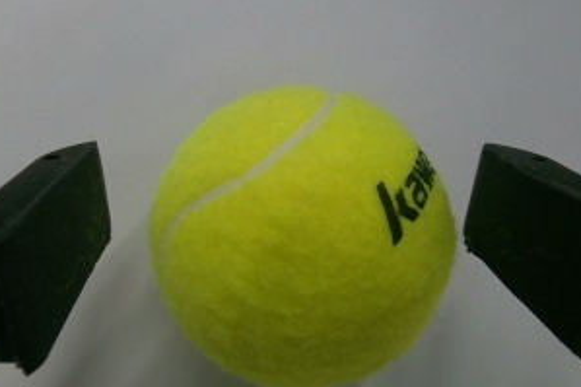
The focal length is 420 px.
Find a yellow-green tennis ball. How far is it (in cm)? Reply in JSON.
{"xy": [304, 224], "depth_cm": 6.7}
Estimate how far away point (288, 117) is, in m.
0.077
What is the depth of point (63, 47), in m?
0.143
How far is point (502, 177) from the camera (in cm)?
8.5
